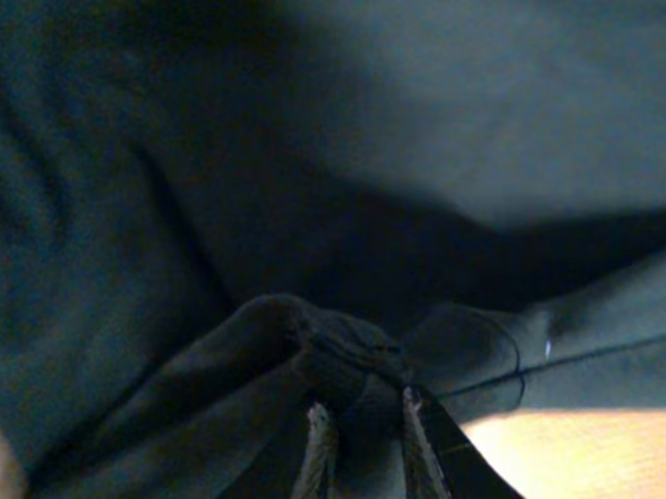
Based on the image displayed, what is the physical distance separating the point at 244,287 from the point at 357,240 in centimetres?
4.4

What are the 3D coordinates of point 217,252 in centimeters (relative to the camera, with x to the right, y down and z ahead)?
(-4.0, 0.1, 16.3)

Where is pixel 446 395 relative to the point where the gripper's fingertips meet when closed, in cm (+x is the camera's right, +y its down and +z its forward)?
(3.6, 2.2, 7.2)

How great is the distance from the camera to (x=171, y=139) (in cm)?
16.1

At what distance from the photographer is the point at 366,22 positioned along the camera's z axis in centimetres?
16.5

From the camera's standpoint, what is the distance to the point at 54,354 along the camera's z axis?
153 mm

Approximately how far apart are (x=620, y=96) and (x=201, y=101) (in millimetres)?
172

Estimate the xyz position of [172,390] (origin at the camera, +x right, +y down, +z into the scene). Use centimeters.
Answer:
(-5.3, 4.7, 15.4)

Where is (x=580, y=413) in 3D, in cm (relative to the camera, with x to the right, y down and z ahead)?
(10.6, 7.0, 18.3)

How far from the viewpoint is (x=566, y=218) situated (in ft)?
0.591

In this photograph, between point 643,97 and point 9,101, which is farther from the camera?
point 643,97

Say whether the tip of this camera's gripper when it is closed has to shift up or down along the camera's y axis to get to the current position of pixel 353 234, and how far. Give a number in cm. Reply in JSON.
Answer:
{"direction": "up", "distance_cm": 3.9}

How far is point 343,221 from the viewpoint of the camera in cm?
16.8

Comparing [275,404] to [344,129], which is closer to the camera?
[275,404]

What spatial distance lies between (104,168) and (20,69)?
39mm

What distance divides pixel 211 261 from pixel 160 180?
1.28 inches

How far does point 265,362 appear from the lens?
152 mm

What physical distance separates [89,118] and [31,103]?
0.057 ft

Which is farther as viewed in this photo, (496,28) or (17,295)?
(496,28)

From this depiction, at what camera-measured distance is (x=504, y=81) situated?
175 mm

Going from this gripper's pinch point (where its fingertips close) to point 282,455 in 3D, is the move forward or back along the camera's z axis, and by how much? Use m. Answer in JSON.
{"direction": "back", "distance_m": 0.031}

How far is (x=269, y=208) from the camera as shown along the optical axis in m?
0.166

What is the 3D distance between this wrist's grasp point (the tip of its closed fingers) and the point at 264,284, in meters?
0.079

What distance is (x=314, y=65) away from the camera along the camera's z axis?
0.541 ft

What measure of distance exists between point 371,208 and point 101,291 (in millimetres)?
97
